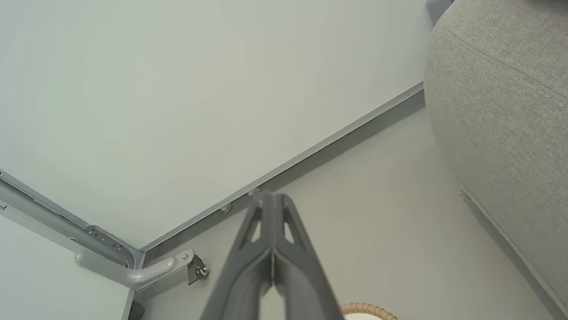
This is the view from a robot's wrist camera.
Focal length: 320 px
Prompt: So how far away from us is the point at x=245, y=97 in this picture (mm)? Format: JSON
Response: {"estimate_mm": 633}

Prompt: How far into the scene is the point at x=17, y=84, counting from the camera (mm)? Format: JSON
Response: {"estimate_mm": 541}

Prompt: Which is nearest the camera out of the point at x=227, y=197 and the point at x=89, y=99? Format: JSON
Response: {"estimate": "point at x=89, y=99"}

